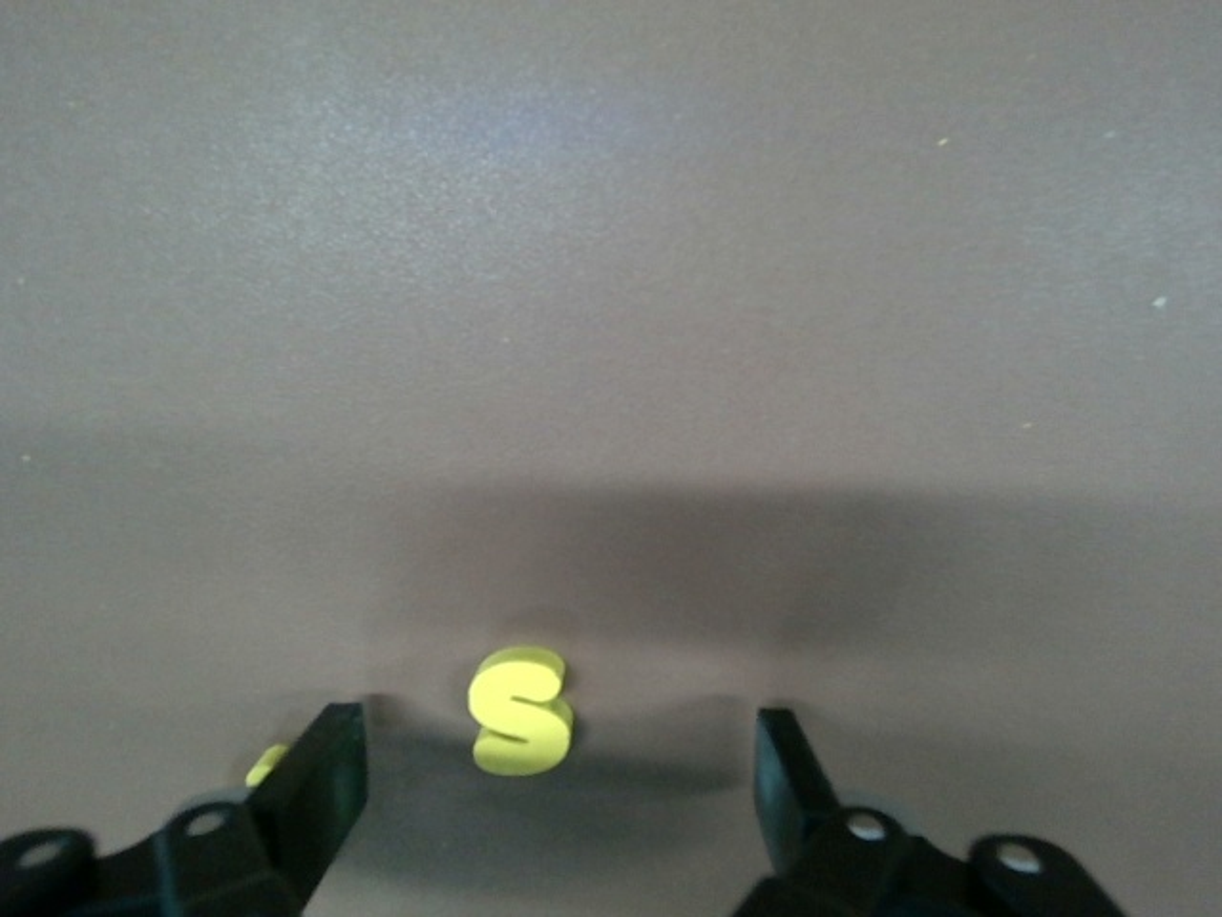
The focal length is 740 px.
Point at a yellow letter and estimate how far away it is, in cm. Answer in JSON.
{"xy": [520, 707], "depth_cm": 14.6}
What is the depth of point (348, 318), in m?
0.145
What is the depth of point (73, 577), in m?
0.152
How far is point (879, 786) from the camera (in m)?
0.158
